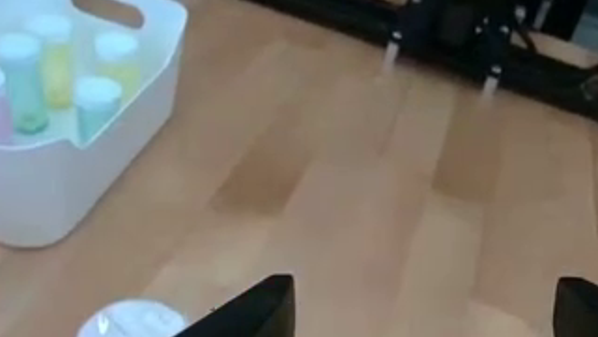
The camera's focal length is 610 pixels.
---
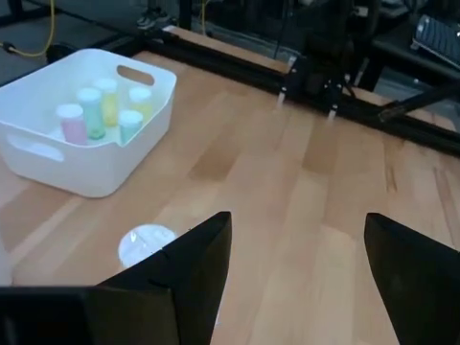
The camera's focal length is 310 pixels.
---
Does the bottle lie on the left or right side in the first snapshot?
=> left
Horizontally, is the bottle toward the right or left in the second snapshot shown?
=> left
